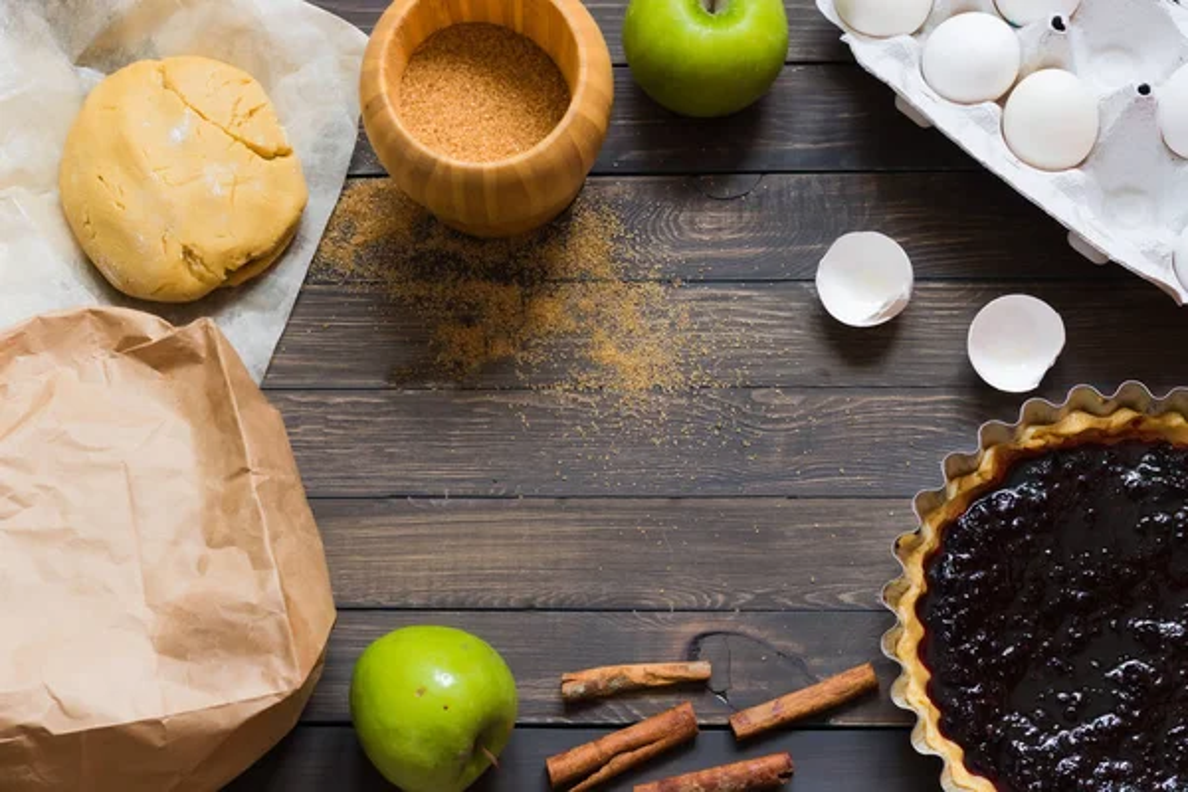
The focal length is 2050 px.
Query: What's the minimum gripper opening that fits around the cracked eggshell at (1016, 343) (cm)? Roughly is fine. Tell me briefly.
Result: Just about 4cm.
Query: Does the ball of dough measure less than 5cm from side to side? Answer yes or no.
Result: No
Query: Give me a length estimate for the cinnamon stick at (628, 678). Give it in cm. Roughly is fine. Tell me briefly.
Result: 7cm.
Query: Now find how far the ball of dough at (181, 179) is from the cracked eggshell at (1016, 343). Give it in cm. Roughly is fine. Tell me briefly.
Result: Around 41cm, point to point.
